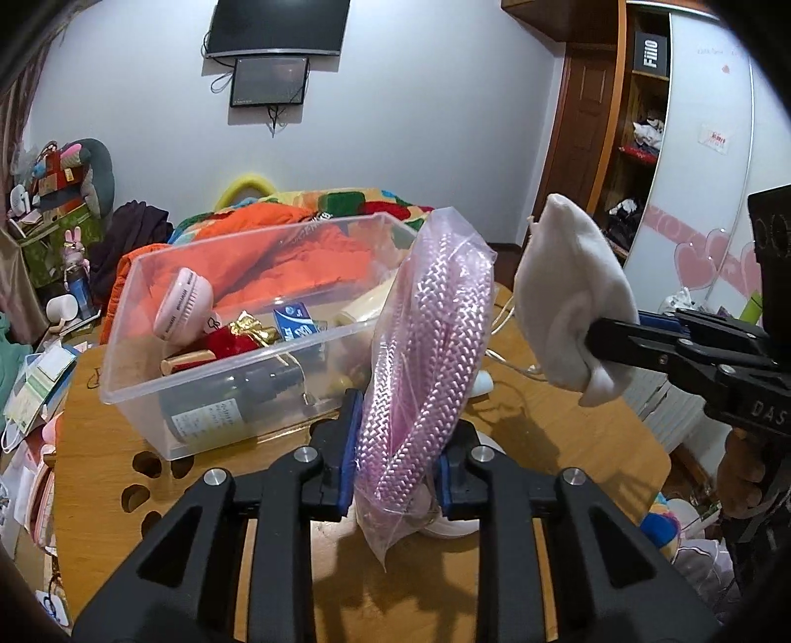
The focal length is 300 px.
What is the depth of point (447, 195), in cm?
204.5
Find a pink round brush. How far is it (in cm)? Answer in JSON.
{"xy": [181, 307], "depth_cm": 18.2}
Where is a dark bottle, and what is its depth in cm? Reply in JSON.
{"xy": [233, 401], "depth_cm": 14.1}
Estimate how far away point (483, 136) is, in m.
1.833
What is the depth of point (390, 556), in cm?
12.7
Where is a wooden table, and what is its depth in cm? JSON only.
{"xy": [569, 445], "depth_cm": 20.3}
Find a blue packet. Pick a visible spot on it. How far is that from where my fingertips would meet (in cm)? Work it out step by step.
Where the fingertips would meet: pixel (395, 398), depth ≈ 13.1 cm
Blue packet: pixel (297, 322), depth ≈ 22.5 cm
Ahead = object depth − fingertip depth = 22.5 − 13.1 = 9.4 cm
Right of the fingertips ≈ -7.6 cm
Down from the fingertips ≈ -3.3 cm
Total distance = √(ahead² + right² + down²) = √(9.4² + (-7.6)² + (-3.3)²) = 12.5 cm
